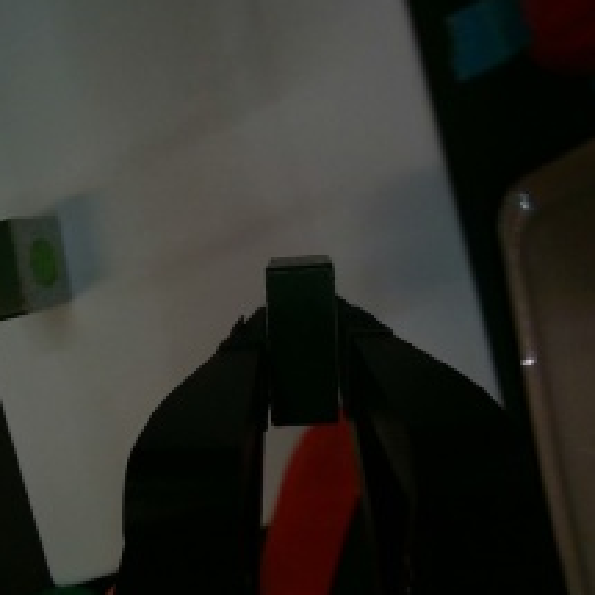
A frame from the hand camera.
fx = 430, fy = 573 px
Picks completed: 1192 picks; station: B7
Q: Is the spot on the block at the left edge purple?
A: No, the spot on that block is green.
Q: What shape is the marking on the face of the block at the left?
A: It's a round, roughly oval dot.
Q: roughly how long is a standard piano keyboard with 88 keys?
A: About 1.2 metres
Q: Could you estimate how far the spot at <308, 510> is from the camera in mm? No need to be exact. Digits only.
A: 230
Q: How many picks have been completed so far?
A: 1192 picks have been completed.
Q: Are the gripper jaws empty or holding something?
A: Holding a dark block
